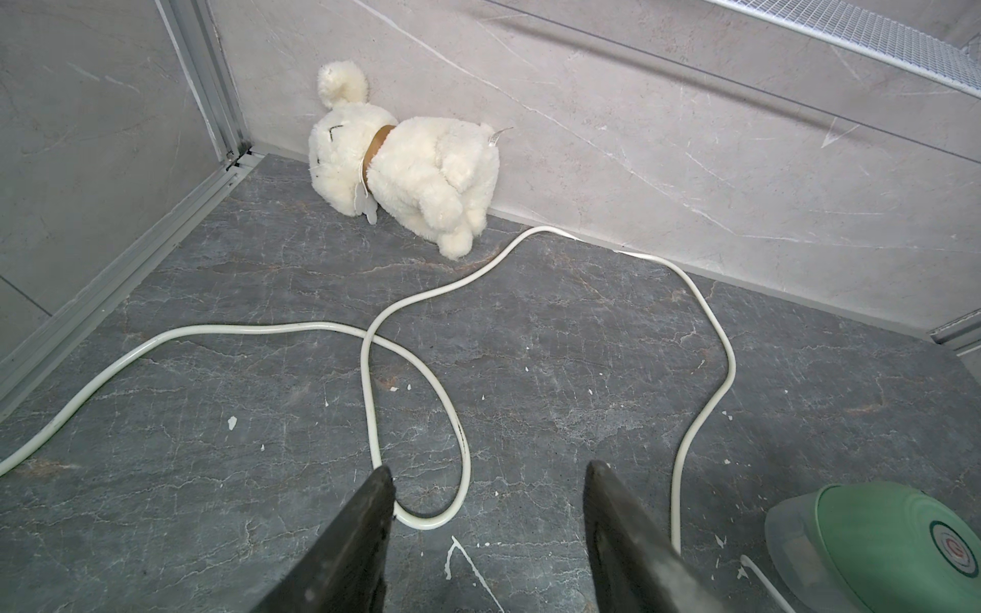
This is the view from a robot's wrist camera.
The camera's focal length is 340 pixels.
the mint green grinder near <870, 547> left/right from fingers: 27.0 centimetres right.
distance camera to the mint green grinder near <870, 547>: 24.3 centimetres.
